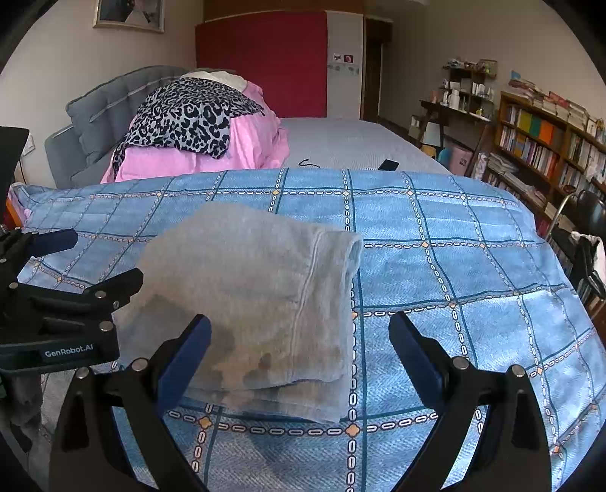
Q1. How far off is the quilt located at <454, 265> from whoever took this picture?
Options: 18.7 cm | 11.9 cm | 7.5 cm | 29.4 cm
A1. 29.4 cm

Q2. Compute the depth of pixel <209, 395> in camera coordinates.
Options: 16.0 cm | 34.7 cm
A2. 16.0 cm

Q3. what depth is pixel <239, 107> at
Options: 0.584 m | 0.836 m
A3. 0.836 m

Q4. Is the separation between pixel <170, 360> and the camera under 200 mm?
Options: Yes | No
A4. Yes

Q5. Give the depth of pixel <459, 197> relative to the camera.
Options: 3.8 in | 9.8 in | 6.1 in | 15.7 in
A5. 15.7 in

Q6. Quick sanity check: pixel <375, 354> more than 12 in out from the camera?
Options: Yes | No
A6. No

